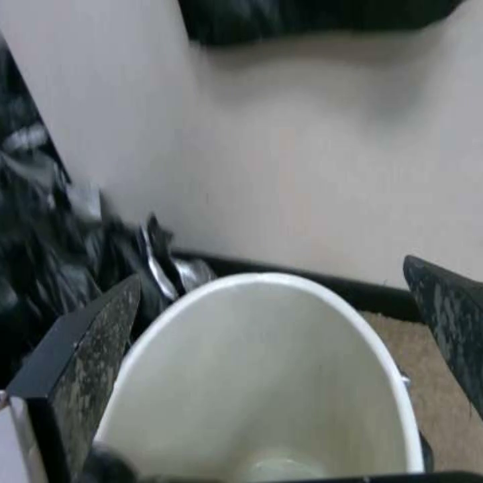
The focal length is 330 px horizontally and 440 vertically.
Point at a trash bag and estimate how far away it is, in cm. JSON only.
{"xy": [227, 22], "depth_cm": 38.5}
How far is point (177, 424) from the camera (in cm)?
35.4
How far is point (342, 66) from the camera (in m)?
0.404
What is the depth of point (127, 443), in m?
0.298
